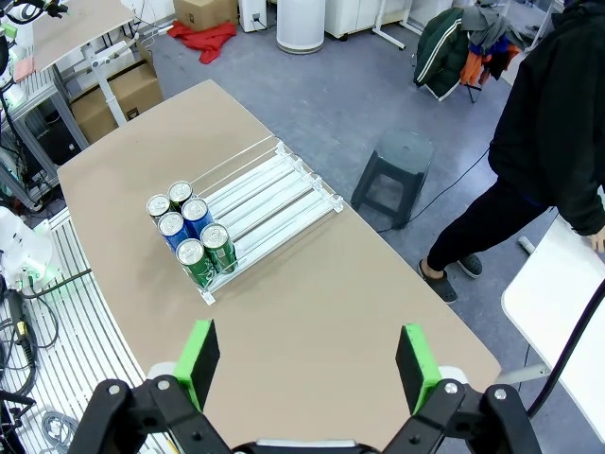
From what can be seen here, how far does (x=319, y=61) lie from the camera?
245.9 cm

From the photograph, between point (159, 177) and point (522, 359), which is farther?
point (522, 359)

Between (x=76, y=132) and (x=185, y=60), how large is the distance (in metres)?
1.28

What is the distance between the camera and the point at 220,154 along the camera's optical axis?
0.87 meters

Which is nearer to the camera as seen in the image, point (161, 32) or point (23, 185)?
point (23, 185)

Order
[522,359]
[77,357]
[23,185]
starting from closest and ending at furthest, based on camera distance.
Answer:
[77,357]
[522,359]
[23,185]

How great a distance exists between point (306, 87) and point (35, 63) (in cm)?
180.2

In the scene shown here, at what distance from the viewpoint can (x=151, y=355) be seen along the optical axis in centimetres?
62.9

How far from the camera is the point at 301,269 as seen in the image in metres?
0.73

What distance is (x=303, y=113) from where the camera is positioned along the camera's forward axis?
2181mm

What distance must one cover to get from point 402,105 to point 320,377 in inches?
84.78

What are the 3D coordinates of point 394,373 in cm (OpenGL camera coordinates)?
(18.4, -27.4, -62.2)

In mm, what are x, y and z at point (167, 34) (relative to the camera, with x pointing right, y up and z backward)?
(-1306, 1952, -2729)

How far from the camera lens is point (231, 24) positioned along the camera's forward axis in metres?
2.68

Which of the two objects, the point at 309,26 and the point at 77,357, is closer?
the point at 77,357

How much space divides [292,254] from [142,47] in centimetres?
200.4

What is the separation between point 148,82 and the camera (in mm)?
1790

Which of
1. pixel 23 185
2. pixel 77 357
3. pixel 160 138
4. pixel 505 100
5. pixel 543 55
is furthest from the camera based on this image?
pixel 505 100

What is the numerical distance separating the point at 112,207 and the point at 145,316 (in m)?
0.32

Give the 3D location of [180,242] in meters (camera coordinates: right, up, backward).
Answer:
(-0.243, -0.015, -0.649)

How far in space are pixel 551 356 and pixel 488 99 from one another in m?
2.45

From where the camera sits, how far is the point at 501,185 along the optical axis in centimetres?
95.2

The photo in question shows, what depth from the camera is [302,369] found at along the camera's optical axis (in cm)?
62.7
